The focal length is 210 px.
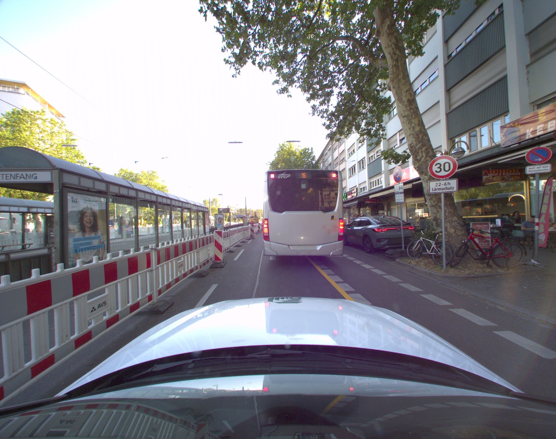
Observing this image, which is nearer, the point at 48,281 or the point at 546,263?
the point at 48,281

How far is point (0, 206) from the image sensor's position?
10.4m

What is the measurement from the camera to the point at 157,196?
879cm

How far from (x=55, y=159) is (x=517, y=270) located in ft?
36.7

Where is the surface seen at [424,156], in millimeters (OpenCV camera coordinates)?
(4098, -1761, 5991)

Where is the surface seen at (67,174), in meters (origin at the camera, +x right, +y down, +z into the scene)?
(-4.88, -0.98, 4.74)

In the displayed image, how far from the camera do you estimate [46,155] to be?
470 cm

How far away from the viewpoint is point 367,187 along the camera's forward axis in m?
22.8

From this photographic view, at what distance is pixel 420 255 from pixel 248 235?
40.5 ft

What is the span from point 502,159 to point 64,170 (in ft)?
43.2

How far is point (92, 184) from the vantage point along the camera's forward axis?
17.8 ft

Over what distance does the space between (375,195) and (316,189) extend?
42.0 ft

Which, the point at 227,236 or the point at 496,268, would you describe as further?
the point at 227,236

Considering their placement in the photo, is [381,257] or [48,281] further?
[381,257]

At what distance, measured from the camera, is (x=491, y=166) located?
846 cm

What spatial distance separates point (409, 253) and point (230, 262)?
20.9 feet

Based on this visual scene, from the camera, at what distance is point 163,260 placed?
3.94 metres

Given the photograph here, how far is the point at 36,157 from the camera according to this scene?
4541 mm

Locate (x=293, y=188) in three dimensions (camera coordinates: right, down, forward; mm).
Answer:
(365, -890, 6402)

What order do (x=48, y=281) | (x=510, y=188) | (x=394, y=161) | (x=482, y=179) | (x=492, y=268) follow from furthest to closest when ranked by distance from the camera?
(x=510, y=188), (x=482, y=179), (x=394, y=161), (x=492, y=268), (x=48, y=281)

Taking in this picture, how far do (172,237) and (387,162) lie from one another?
9.83 metres

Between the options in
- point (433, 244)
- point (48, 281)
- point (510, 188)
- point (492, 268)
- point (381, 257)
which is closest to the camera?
point (48, 281)

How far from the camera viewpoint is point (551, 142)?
6062 millimetres
